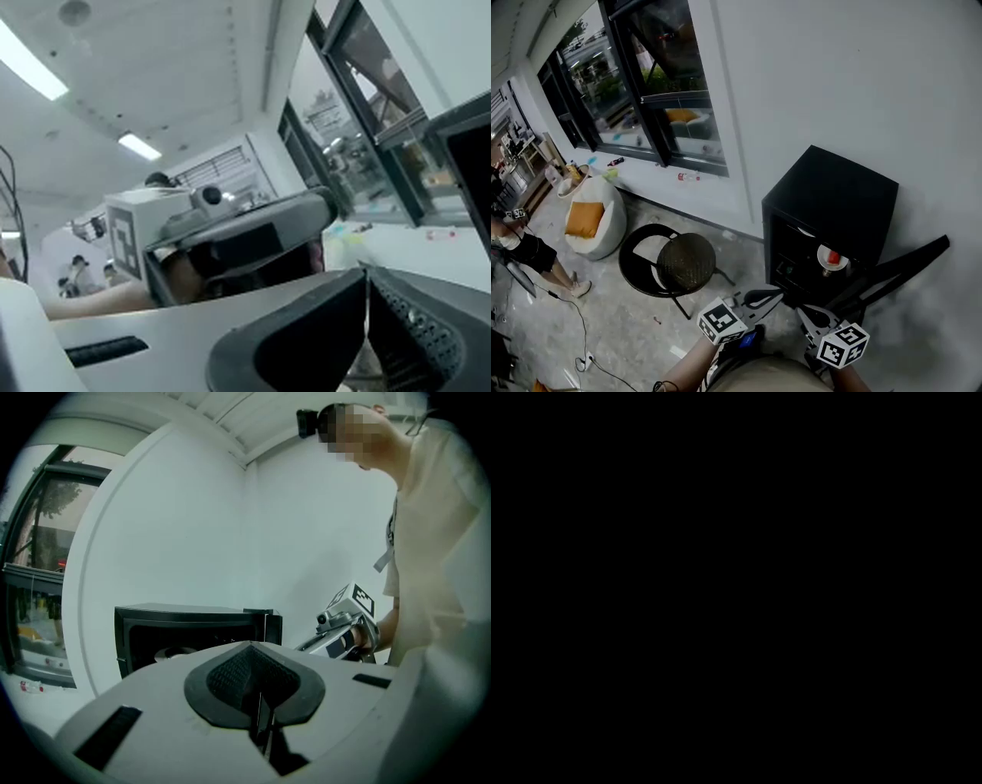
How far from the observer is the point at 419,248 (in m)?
1.288

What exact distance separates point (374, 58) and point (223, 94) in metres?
2.959

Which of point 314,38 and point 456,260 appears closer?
point 456,260

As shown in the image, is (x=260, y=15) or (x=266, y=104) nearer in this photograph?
(x=260, y=15)

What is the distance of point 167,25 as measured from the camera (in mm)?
2183

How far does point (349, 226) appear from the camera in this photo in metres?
2.601

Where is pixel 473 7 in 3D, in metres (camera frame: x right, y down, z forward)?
(0.497, -0.460, 0.310)

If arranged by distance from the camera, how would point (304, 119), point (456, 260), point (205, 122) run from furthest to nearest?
point (205, 122), point (304, 119), point (456, 260)

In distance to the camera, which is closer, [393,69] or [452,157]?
[452,157]

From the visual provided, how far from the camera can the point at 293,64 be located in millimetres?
2143

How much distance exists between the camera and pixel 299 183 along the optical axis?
4106 millimetres

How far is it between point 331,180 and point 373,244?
4.303 ft

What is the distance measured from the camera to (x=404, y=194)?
1.476m

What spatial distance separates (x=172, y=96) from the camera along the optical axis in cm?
339.3

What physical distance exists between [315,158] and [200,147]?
2.561 metres

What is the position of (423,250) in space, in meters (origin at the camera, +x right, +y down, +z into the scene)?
(1.013, 0.383, 1.230)

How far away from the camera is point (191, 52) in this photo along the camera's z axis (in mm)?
2683

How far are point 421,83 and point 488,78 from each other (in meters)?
0.236

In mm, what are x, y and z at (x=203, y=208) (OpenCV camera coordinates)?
(-36, 11, 231)

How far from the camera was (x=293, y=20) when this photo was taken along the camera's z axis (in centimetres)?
169.3

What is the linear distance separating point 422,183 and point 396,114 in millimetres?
525

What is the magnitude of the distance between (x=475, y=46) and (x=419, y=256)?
1.267 meters

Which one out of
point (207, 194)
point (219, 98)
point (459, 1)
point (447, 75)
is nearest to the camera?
point (207, 194)
